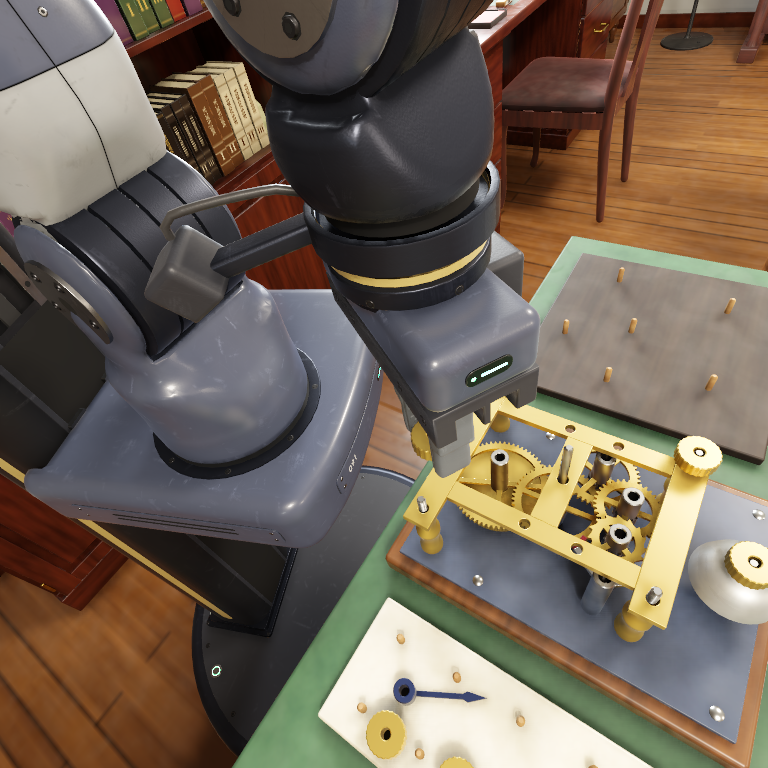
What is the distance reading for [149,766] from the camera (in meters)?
1.03

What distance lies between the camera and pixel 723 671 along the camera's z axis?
0.998ft

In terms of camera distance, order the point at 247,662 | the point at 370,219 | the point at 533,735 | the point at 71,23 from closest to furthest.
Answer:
the point at 370,219
the point at 71,23
the point at 533,735
the point at 247,662

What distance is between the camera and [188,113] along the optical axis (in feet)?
3.69

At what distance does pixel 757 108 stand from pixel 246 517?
9.928 feet

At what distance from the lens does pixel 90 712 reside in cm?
111.4

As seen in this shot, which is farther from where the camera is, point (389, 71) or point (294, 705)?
point (294, 705)

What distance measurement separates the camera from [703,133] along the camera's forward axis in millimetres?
2247

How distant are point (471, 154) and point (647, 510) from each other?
1.090 ft

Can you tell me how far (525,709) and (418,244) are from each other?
31.9cm

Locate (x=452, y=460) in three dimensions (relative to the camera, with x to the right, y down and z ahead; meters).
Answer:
(0.037, 0.042, 0.265)

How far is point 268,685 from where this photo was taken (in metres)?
0.86

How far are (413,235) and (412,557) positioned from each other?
0.952ft

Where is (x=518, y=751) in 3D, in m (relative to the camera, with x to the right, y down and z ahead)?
(0.085, 0.231, 0.307)

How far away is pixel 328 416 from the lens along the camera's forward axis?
437mm

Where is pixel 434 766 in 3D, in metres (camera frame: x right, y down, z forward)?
(0.032, 0.243, 0.310)

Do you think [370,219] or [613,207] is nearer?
[370,219]

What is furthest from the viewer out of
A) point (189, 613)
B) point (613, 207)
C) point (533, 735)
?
point (613, 207)

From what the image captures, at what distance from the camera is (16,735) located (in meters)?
1.11

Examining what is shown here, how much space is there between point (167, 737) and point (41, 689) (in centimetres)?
36.7

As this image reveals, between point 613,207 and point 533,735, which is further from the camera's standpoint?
point 613,207

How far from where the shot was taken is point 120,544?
632mm

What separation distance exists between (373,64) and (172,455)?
0.40 metres
